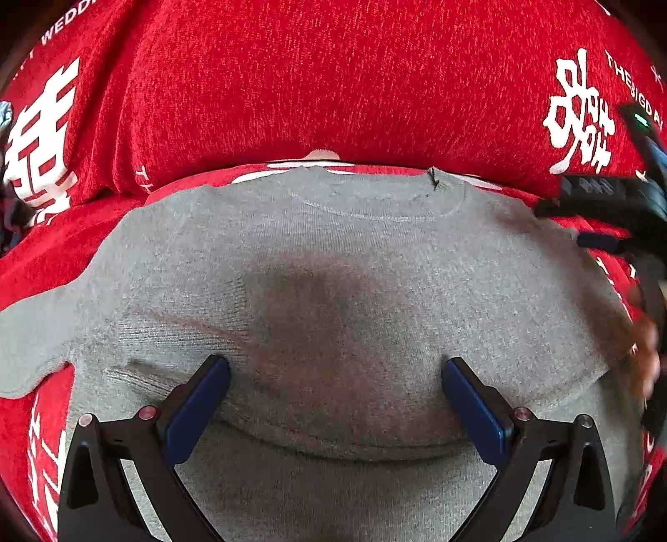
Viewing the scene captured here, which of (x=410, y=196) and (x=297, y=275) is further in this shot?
(x=410, y=196)

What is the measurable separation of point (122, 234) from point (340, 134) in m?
0.23

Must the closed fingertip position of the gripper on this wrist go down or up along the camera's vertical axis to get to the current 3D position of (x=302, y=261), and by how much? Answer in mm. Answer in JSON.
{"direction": "up", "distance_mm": 49}

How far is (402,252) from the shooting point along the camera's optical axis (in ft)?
0.53

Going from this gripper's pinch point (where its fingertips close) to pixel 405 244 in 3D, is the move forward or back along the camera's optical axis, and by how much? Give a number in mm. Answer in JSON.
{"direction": "forward", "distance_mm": 36}

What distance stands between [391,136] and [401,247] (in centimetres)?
14.0

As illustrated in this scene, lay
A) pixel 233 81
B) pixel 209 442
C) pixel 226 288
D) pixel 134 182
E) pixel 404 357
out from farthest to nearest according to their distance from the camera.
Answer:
1. pixel 134 182
2. pixel 233 81
3. pixel 226 288
4. pixel 404 357
5. pixel 209 442

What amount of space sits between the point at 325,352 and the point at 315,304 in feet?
0.09

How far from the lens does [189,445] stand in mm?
64

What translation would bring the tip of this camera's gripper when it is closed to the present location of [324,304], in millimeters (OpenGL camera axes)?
(-6, 24, -4)

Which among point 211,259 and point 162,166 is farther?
point 162,166

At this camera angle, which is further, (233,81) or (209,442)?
(233,81)

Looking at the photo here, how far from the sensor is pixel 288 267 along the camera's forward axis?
151 millimetres

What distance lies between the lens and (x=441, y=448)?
8.8cm

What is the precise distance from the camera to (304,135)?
0.747 feet

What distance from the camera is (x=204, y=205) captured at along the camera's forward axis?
18.9 cm

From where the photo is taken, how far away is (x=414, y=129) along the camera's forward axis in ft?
0.70

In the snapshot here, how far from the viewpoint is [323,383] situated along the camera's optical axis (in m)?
0.11

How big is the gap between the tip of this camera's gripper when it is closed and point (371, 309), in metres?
0.03

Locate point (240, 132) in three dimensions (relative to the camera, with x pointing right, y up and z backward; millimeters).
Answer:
(-98, 156, -219)

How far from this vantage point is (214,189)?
0.20 metres

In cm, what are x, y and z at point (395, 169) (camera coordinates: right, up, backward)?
(6.6, 12.7, -25.9)

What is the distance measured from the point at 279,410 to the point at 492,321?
0.403 ft

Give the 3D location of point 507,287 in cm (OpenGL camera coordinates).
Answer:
(11.5, -0.2, -14.5)

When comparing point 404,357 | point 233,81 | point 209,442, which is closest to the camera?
point 209,442

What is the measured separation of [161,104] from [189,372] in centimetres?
27.1

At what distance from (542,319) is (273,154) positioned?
293 mm
